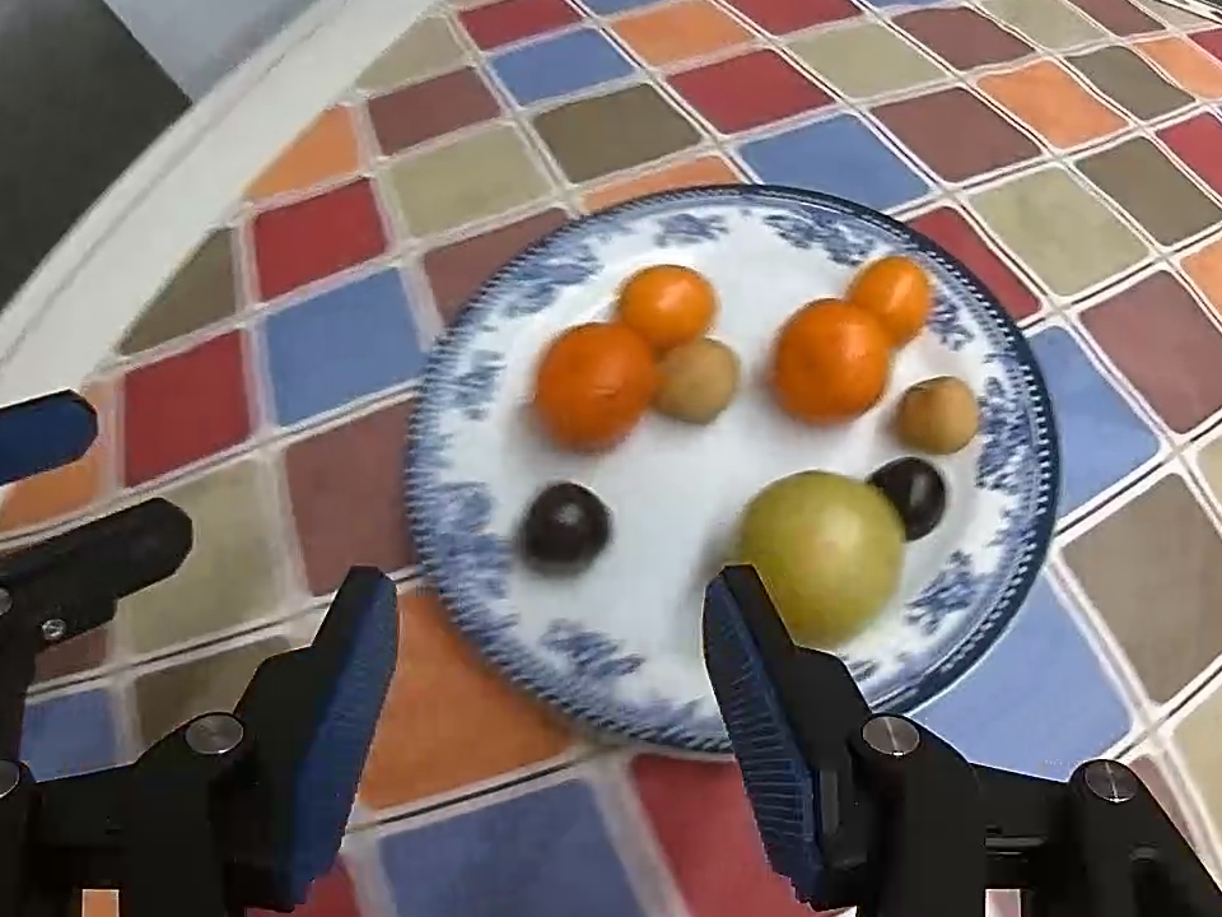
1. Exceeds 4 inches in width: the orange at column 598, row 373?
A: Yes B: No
B
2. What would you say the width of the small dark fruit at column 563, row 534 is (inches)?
1 inch
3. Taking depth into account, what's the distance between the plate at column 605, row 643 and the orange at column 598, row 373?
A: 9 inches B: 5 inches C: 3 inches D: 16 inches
C
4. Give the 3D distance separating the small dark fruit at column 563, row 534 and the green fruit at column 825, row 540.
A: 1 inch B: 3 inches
B
